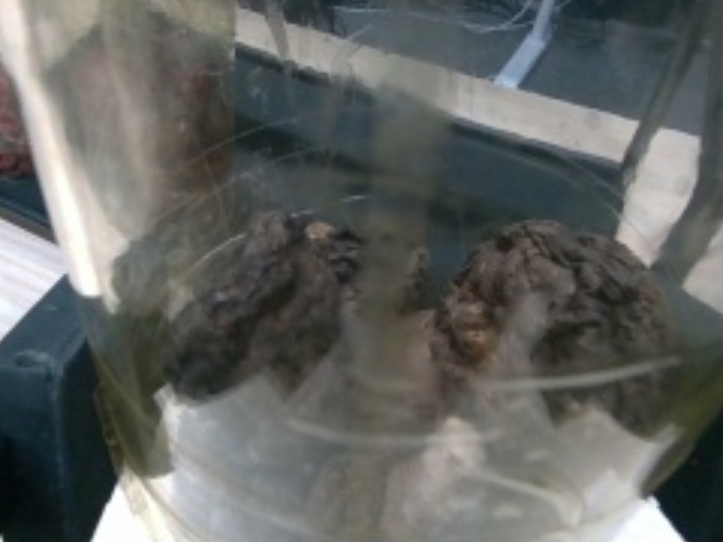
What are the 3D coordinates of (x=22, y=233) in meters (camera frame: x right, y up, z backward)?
(-0.161, 0.018, -0.298)

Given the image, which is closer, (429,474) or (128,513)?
(429,474)

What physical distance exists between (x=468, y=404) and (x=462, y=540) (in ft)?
0.059

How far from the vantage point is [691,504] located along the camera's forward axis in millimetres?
81

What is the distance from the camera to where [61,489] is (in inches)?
2.72

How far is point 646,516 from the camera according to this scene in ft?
0.782

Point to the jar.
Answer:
(390, 233)

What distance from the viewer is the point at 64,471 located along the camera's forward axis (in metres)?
0.069

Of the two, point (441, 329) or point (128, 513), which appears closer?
point (441, 329)

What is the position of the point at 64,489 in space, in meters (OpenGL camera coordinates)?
(-0.032, -0.024, -0.069)

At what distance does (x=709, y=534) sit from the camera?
78mm

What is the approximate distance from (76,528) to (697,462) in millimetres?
71

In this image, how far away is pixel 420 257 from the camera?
0.050m

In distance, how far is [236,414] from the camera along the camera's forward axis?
60 mm

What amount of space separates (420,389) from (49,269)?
27.1 centimetres

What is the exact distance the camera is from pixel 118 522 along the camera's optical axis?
211mm

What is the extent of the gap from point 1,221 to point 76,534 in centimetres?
27.6
